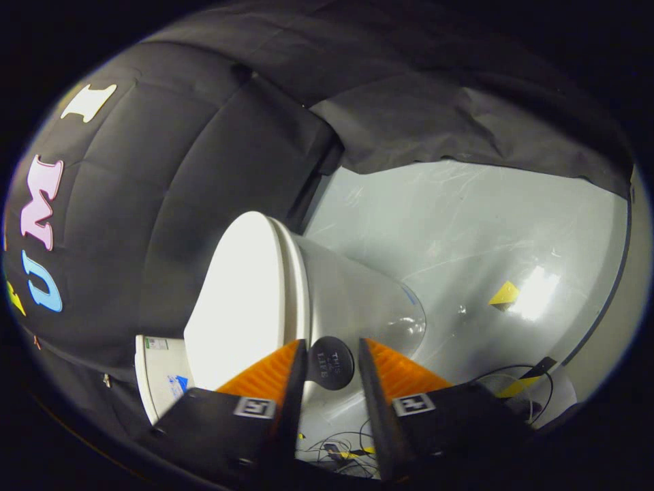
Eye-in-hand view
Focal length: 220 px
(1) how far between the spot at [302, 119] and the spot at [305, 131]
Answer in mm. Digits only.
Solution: 50
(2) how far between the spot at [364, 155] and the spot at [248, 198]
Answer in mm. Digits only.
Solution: 413
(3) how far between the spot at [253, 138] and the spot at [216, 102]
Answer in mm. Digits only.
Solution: 184
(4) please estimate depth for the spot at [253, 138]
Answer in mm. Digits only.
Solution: 575
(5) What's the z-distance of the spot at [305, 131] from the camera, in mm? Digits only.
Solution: 663
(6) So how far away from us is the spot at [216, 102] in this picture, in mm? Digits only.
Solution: 453
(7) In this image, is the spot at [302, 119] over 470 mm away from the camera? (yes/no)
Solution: yes
